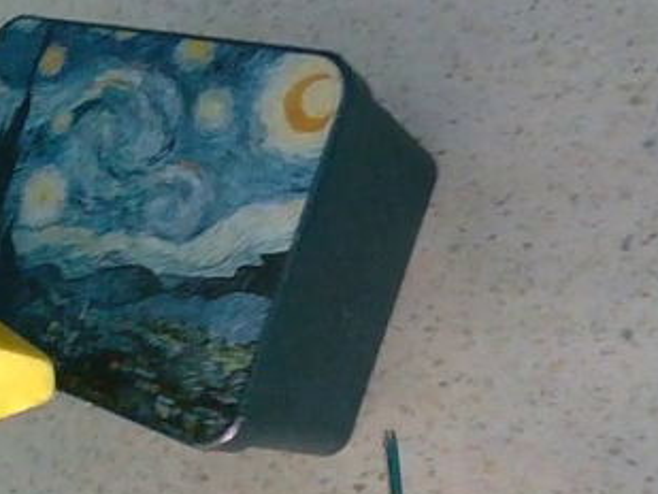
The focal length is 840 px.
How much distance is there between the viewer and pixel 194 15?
1.342 ft

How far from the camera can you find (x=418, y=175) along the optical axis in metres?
0.307

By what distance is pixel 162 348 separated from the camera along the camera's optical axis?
266 millimetres

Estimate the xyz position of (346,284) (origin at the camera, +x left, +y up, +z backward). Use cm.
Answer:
(-0.6, -1.3, -27.9)

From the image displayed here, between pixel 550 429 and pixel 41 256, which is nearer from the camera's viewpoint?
pixel 550 429

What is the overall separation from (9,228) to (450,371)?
0.168 metres

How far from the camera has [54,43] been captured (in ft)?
1.087

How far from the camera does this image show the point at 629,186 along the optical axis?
0.925 feet

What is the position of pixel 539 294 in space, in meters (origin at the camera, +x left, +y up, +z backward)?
(-0.074, -0.017, -0.287)

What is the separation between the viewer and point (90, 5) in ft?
1.471

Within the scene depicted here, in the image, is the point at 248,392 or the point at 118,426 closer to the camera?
the point at 248,392

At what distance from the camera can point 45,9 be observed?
18.33 inches

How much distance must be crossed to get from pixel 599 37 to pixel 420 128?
2.95 inches

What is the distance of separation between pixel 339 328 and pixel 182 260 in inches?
2.20

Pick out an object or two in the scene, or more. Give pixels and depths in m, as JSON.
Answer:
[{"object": "dark-blue starry-night tin", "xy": [150, 248], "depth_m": 0.279}]

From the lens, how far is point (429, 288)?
30.9 centimetres

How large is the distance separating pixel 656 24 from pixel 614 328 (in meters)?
0.111

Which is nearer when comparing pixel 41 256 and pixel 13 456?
pixel 41 256
